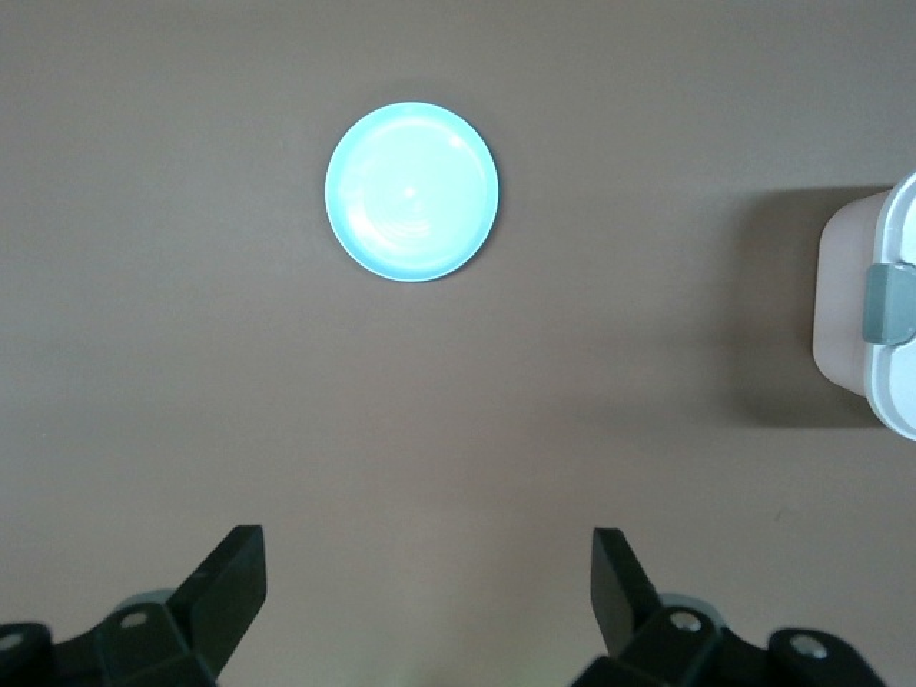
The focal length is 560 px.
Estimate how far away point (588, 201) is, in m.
0.593
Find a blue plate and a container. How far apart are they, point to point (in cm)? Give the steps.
Blue plate: pixel (412, 191), depth: about 59.9 cm
Container: pixel (872, 319), depth: about 44.9 cm
Gap across the image: about 41.5 cm
Depth gap = 59.9 - 44.9 = 15.0 cm
Total distance = sqrt(gap across the image^2 + depth gap^2) = sqrt(41.5^2 + 15.0^2) = 44.1 cm
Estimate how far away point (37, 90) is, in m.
0.613
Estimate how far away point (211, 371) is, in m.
0.648
